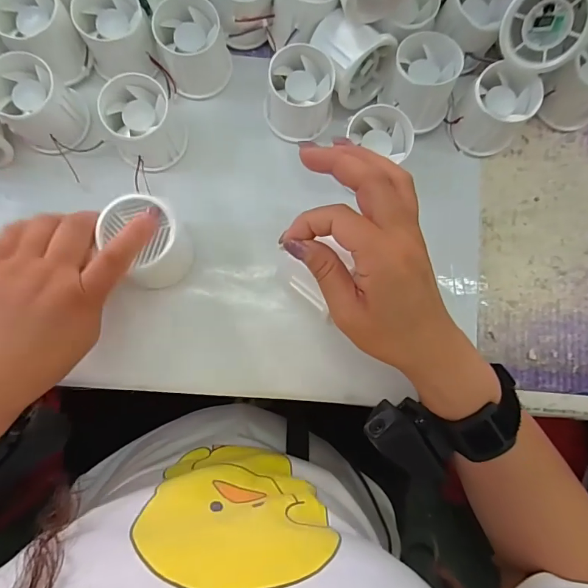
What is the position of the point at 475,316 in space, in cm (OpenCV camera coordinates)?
(15.4, 1.9, 33.7)

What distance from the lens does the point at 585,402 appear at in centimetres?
33.2

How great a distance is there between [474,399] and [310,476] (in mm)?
161

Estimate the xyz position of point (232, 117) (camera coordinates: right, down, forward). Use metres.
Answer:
(-0.053, -0.152, 0.341)

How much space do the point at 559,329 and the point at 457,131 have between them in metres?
0.190

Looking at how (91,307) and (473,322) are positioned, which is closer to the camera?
(91,307)

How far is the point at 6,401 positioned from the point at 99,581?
0.409 feet

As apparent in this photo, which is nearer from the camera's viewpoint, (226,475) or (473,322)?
(226,475)

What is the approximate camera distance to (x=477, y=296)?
0.338 metres

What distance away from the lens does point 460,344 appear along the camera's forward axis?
23.9cm

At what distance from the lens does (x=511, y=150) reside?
35.0 cm

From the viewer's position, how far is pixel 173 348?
319mm

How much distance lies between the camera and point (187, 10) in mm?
308

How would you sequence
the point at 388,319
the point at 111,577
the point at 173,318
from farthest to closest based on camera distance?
the point at 173,318
the point at 388,319
the point at 111,577

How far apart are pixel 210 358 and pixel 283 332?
6.3 cm

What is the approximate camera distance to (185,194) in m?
0.333

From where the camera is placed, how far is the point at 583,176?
35.0 cm

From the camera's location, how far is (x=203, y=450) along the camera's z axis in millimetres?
341

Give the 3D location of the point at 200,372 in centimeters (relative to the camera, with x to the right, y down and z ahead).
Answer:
(-7.5, 6.3, 31.8)

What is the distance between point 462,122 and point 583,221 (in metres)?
0.140

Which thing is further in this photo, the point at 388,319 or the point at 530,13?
the point at 530,13

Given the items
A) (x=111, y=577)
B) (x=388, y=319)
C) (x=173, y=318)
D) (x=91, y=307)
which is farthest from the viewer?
(x=173, y=318)

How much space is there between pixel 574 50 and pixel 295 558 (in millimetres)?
370
